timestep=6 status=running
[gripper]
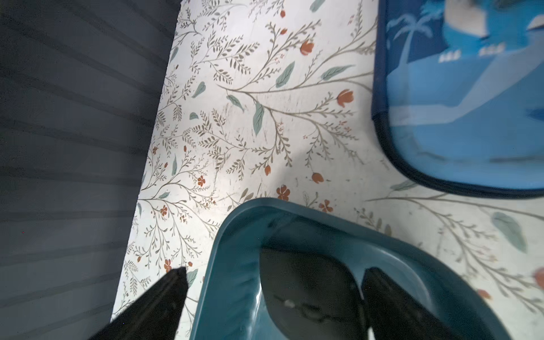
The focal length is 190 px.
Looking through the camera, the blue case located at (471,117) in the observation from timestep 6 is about 107 mm away.
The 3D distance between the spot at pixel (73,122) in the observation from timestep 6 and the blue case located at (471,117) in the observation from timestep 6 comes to 455 mm.
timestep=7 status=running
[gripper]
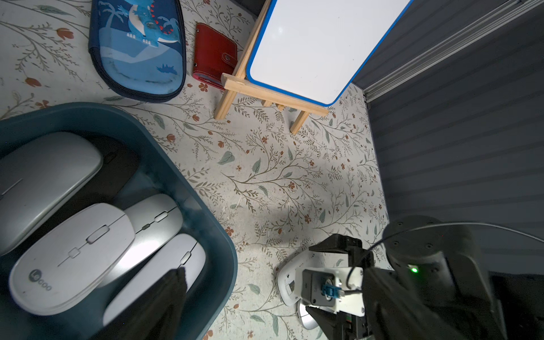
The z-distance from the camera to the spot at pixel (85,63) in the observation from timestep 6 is 295 mm.
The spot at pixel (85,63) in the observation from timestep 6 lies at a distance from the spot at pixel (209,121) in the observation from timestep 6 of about 220 mm.
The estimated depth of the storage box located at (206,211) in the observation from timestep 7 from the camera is 225 mm.
